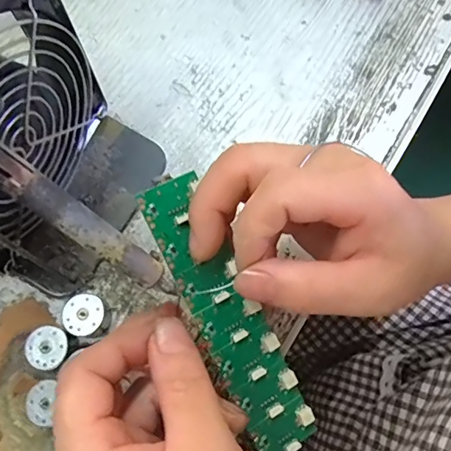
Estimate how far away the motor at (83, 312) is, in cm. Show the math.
Opposite edges: (60, 317), (110, 317)
True size ≈ 2.8 cm
Size in pixels = 110 − 60 = 50 px
Focal length ≈ 460 px
Depth = focal length × true size ÷ size in pixels = 460 × 2.8 ÷ 50 = 25.8 cm
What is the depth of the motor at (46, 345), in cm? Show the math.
Opposite edges: (46, 325), (46, 371)
True size ≈ 2.5 cm
Size in pixels = 371 − 325 = 46 px
Depth = focal length × true size ÷ size in pixels = 460 × 2.5 ÷ 46 = 25.0 cm
